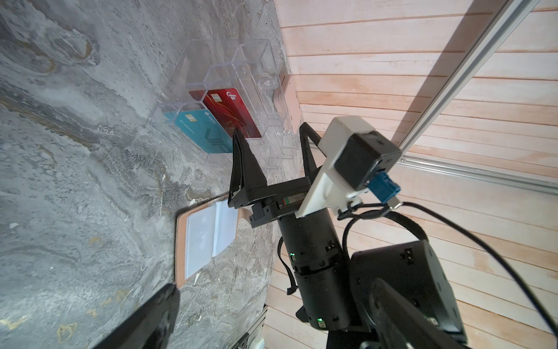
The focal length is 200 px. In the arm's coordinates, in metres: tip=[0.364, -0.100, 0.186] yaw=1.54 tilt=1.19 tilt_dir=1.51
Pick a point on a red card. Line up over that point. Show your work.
Red card: pixel (230, 112)
Going straight down, the gripper lands at: (71, 207)
Offset right in the image: about 0.135 m
Offset up in the image: about 0.047 m
Image right, in the arm's axes = (cos(yaw), sin(yaw)) = (cos(1.54), sin(1.54)) = (0.031, 1.000)
Image up, in the arm's axes = (-sin(yaw), cos(yaw)) = (-1.000, 0.031)
Move = offset right * image right + offset up * image up = 0.135 * (0.031, 1.000) + 0.047 * (-1.000, 0.031) = (-0.043, 0.136) m
New position = tip + move = (0.364, -0.100) + (-0.043, 0.136) = (0.321, 0.036) m
Distance to move = sqrt((-0.043)^2 + 0.136^2) = 0.143 m
Lined up before moving (within 0.02 m)? 0.143 >= 0.02, so no
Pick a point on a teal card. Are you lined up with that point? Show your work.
Teal card: pixel (200, 133)
Going straight down, the gripper lands at: (71, 207)
Offset right in the image: about 0.127 m
Offset up in the image: about 0.022 m
Image right, in the arm's axes = (cos(yaw), sin(yaw)) = (cos(1.54), sin(1.54)) = (0.031, 1.000)
Image up, in the arm's axes = (-sin(yaw), cos(yaw)) = (-1.000, 0.031)
Move = offset right * image right + offset up * image up = 0.127 * (0.031, 1.000) + 0.022 * (-1.000, 0.031) = (-0.018, 0.128) m
New position = tip + move = (0.364, -0.100) + (-0.018, 0.128) = (0.346, 0.028) m
Distance to move = sqrt((-0.018)^2 + 0.128^2) = 0.129 m
Lined up (within 0.02 m)? 0.129 >= 0.02, so no
